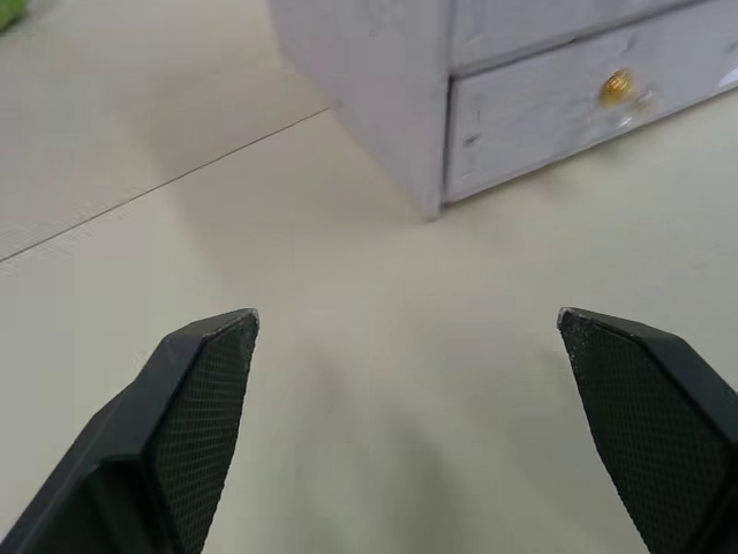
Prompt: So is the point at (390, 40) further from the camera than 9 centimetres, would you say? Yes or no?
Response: yes

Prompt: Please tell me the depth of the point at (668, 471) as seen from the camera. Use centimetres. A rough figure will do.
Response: 7 centimetres

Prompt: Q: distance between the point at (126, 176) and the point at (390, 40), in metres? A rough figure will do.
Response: 0.15 metres

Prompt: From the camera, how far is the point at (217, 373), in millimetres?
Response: 76 millimetres

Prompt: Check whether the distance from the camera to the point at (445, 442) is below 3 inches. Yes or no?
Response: no

